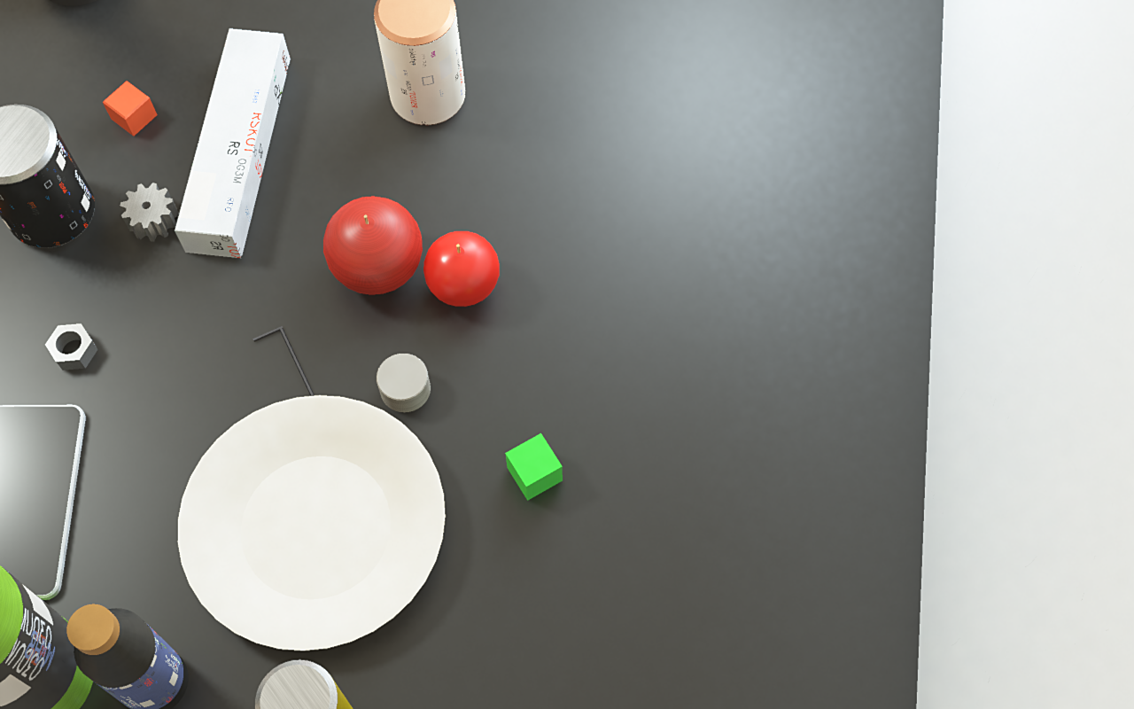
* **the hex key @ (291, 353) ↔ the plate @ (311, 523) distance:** 14.7 cm.
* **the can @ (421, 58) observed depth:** 120.1 cm.
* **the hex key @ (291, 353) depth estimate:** 119.7 cm.
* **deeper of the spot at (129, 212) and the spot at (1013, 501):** The spot at (129, 212).
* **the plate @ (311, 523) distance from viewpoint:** 113.5 cm.
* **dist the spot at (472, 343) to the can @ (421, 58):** 23.4 cm.
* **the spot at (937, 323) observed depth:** 117.9 cm.
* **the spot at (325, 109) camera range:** 130.0 cm.
